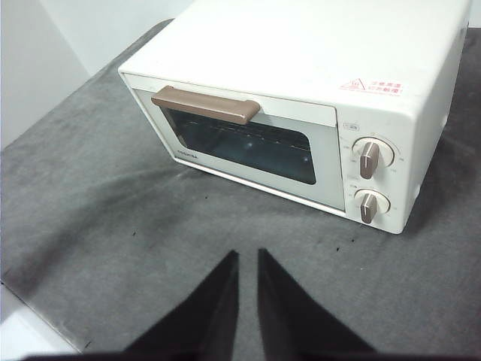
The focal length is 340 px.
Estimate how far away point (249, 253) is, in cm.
44.6
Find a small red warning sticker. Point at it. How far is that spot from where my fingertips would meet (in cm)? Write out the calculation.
Where the fingertips would meet: at (249, 260), depth ≈ 12.3 cm
Small red warning sticker: at (376, 86), depth ≈ 28.2 cm
Ahead = object depth - fingertip depth = 28.2 - 12.3 = 15.9 cm
Right of the fingertips ≈ 10.7 cm
Down from the fingertips ≈ -10.7 cm
Straight-line distance = sqrt(ahead^2 + right^2 + down^2) = sqrt(15.9^2 + 10.7^2 + (-10.7)^2) = 21.9 cm
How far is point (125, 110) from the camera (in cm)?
75.7
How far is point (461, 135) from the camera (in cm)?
47.3
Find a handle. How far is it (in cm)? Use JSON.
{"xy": [239, 112], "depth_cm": 33.2}
